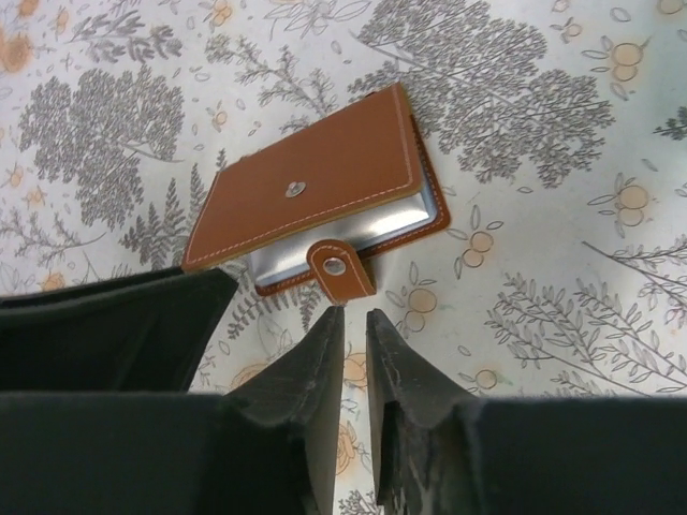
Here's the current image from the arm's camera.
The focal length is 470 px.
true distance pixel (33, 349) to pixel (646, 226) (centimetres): 21.8
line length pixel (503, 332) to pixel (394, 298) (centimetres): 5.0
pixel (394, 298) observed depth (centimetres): 21.4
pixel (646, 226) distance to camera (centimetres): 17.6
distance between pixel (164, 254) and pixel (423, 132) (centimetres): 16.2
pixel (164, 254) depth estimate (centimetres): 27.3
